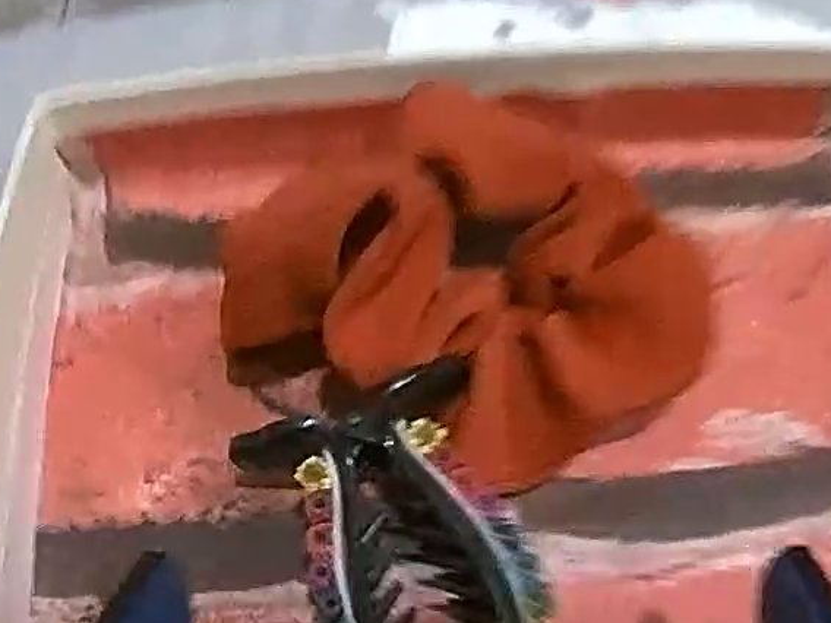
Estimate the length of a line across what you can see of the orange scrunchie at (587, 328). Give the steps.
Real span ≈ 8.5 cm
Opposite edges: (275, 191), (686, 383)
Span in pixels = √((686 − 275)² + (383 − 191)²) = 454 px
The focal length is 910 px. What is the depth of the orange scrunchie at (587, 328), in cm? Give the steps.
Distance from the camera = focal length × real span / span in pixels = 910 × 8.5 / 454 = 17.0 cm
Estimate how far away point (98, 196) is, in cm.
21.7
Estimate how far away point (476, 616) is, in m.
0.147
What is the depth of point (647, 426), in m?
0.188
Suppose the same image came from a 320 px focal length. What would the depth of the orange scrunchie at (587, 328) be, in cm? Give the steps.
Distance from the camera = focal length × real span / span in pixels = 320 × 8.5 / 454 = 6.0 cm
